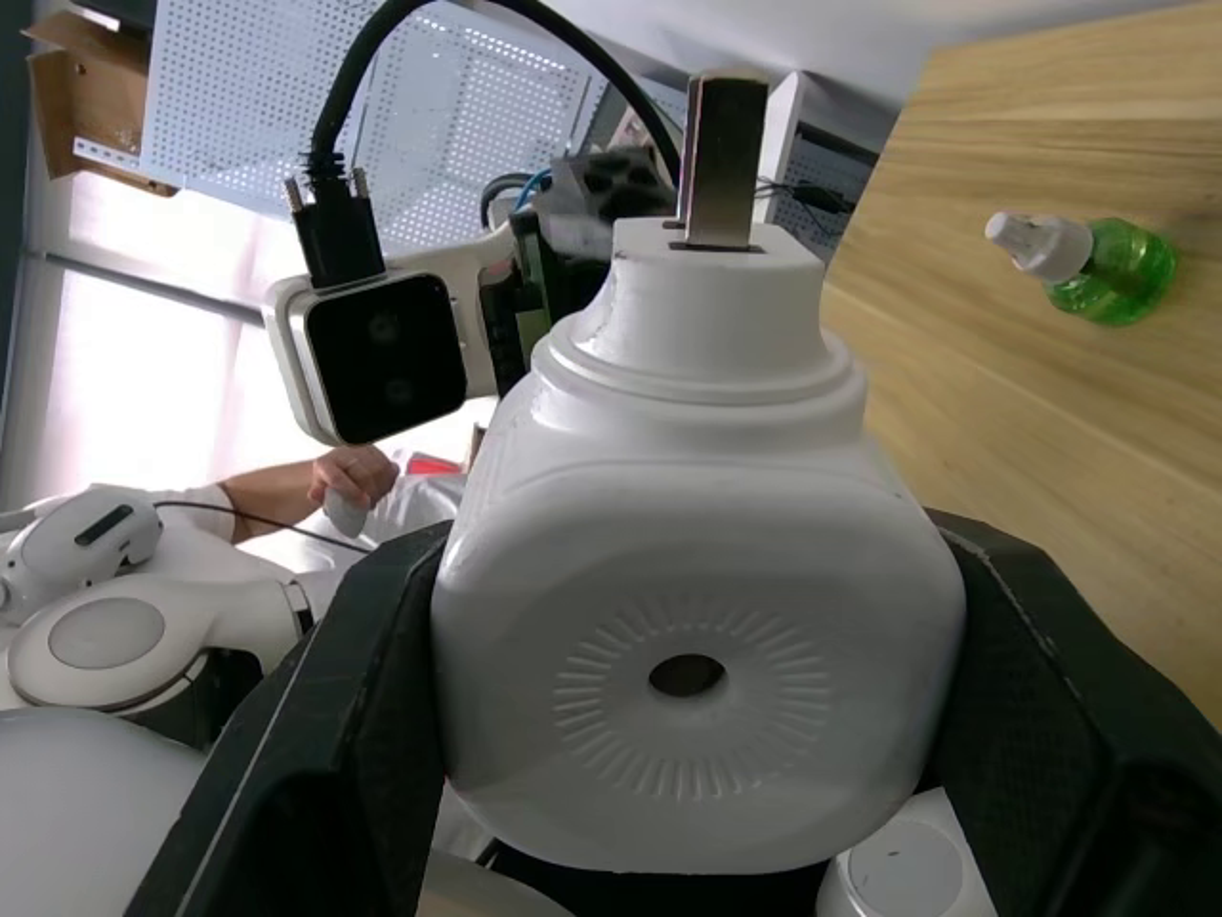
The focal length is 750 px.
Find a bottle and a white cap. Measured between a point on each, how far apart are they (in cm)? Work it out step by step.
Bottle: at (1104, 272), depth ≈ 33.8 cm
White cap: at (1051, 249), depth ≈ 33.5 cm
Offset in the image plane ≈ 2.9 cm
Depth offset = 33.8 − 33.5 = 0.3 cm
Straight-line distance = √(offset in the image plane² + depth offset²) = √(2.9² + 0.3²) = 2.9 cm
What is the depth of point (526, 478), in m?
0.073
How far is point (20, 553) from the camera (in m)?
0.347
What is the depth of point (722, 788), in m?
0.085
